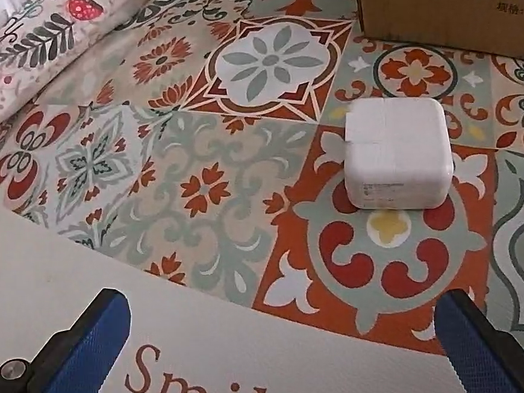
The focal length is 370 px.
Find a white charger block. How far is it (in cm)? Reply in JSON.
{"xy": [398, 155], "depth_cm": 14.1}
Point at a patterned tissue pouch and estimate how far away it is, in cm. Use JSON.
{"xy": [46, 37], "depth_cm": 27.4}
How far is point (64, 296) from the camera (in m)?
0.174
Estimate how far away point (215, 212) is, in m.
0.181
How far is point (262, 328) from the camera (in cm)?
14.5
